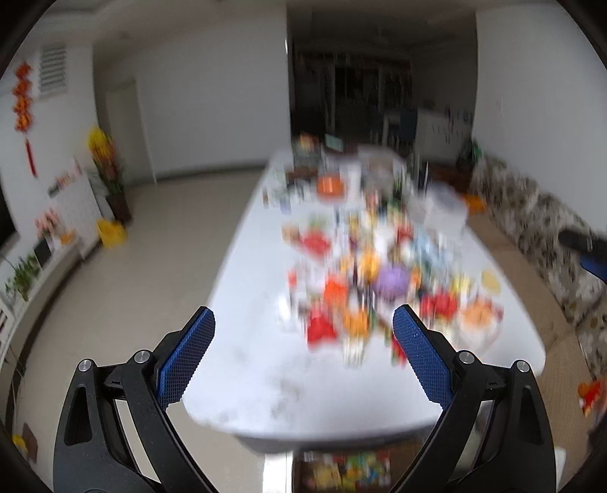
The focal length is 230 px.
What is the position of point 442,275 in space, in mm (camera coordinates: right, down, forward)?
(265, 56, 398)

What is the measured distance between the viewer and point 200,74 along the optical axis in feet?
7.898

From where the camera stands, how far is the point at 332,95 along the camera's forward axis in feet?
16.503

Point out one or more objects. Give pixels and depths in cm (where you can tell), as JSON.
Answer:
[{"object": "plant", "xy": [108, 167]}, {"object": "patterned sofa", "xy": [539, 224]}, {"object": "long white marble table", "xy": [250, 364], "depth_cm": 37.1}, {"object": "yellow potty", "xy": [111, 233], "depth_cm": 186.3}]

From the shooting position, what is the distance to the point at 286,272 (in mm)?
565

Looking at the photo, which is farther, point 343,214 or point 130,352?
point 130,352

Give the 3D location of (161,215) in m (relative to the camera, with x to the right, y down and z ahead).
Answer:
(-1.702, -0.372, 2.364)

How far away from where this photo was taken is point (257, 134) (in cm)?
307.1

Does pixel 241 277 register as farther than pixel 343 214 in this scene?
No

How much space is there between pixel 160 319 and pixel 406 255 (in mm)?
1468

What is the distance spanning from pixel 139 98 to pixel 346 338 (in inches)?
167.69

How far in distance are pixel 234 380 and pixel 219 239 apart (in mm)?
1723

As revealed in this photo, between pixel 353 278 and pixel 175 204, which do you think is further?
pixel 175 204

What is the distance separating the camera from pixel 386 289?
405mm

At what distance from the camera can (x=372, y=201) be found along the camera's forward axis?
78.0 cm

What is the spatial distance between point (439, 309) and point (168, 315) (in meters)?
1.493

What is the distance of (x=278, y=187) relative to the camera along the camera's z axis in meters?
0.946

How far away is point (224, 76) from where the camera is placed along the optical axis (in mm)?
2484
